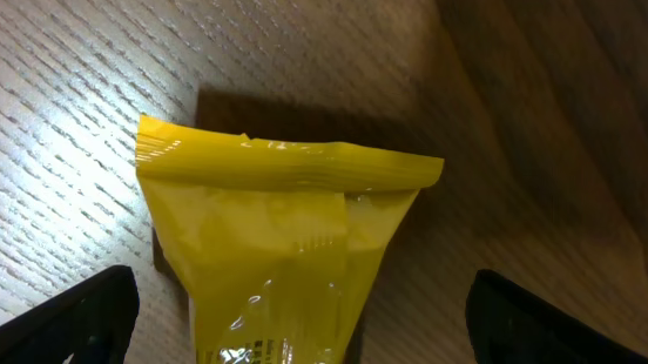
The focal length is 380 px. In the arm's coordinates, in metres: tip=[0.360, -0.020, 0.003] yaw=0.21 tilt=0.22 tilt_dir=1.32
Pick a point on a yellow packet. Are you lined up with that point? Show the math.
Yellow packet: pixel (277, 213)
Spot straight below the gripper: (295, 287)
Gap right in the picture ≈ -0.004 m
Gap up in the picture ≈ 0.025 m
Picture right, in the arm's axes = (cos(yaw), sin(yaw)) = (cos(0.21), sin(0.21)) = (0.978, 0.208)
Picture up, in the arm's axes = (-sin(yaw), cos(yaw)) = (-0.208, 0.978)
Move = gap right × picture right + gap up × picture up = -0.004 × (0.978, 0.208) + 0.025 × (-0.208, 0.978) = (-0.009, 0.024) m
New position = tip + move = (0.360, -0.020) + (-0.009, 0.024) = (0.351, 0.004) m
Distance to move = √((-0.009)² + 0.024²) = 0.026 m
Lined up (within 0.02 m)? 0.026 ≥ 0.02, so no
